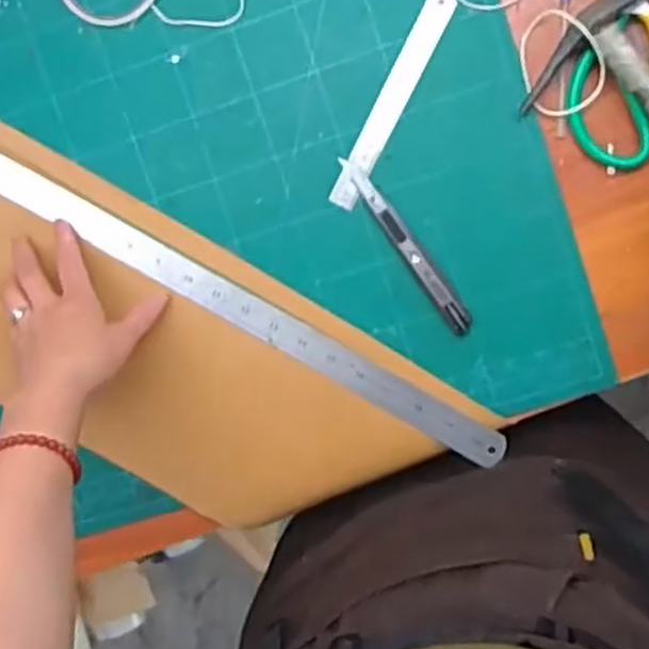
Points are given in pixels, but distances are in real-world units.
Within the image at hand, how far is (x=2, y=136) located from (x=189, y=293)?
7.50 inches

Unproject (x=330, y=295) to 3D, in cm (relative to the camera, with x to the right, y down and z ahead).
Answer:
(0.5, -2.2, 64.9)

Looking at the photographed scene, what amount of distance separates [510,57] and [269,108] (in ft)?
0.59

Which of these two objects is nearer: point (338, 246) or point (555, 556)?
point (555, 556)

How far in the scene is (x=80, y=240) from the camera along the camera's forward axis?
65.1cm

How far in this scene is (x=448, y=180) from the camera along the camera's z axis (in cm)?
62.7

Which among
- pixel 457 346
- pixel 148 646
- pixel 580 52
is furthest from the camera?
pixel 148 646

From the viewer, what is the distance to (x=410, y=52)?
1.989 feet

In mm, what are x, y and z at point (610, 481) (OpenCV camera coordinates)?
(185, 101, 560)

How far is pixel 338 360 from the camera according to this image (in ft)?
2.14

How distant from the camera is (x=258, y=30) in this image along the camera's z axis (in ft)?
2.02

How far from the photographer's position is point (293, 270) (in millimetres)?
648

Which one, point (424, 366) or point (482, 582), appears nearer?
point (482, 582)

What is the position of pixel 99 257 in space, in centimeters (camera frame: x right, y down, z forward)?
(-17.4, -5.2, 65.1)

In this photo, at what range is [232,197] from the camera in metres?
0.64

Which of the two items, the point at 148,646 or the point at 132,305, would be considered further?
the point at 148,646

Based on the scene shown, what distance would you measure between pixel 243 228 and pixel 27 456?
0.794 ft

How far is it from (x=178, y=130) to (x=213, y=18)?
8.7 centimetres

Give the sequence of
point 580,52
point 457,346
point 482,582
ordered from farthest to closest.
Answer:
point 457,346 → point 580,52 → point 482,582

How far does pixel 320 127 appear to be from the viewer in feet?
2.05

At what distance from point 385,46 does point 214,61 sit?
12.7 centimetres

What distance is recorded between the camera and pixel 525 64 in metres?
0.60

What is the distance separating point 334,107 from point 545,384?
0.26 metres
